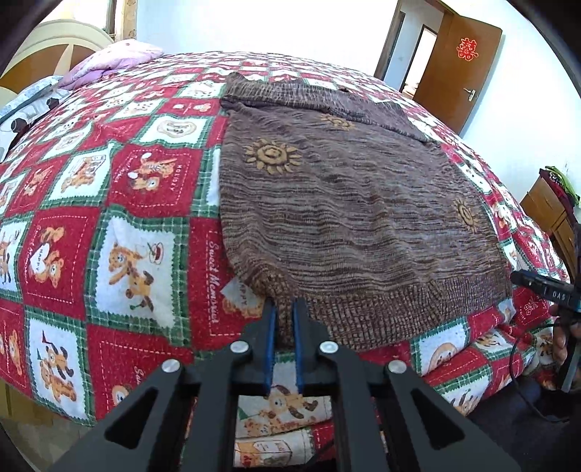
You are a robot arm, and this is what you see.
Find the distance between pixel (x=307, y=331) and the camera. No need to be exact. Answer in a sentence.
From where the picture was taken, pixel (x=307, y=331) is about 86 millimetres away.
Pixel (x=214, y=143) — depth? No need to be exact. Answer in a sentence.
From the lens, pixel (x=214, y=143) is about 204 millimetres away.
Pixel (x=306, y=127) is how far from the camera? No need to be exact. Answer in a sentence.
Pixel (x=306, y=127) lies at roughly 245 millimetres from the camera.
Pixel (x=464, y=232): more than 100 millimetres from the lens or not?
yes
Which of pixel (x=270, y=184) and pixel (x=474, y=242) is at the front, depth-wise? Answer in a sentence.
Out of pixel (x=270, y=184) and pixel (x=474, y=242), closest to the camera is pixel (x=270, y=184).
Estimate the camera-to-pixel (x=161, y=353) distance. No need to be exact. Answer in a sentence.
Pixel (x=161, y=353) has a depth from the camera of 108 millimetres.
